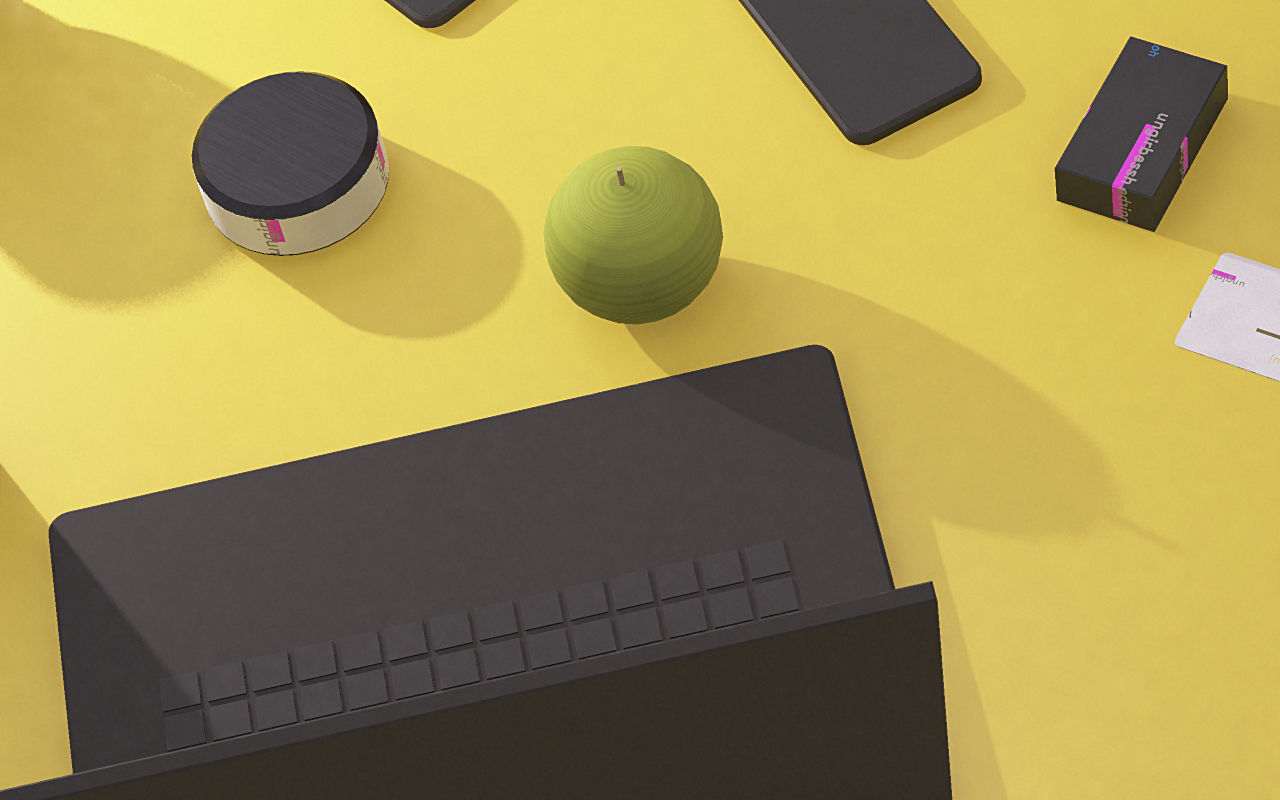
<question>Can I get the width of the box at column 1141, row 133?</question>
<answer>0.05m</answer>
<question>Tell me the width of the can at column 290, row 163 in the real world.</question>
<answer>0.08m</answer>
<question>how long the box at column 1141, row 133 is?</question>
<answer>0.08m</answer>
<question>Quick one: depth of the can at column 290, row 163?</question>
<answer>1.67m</answer>
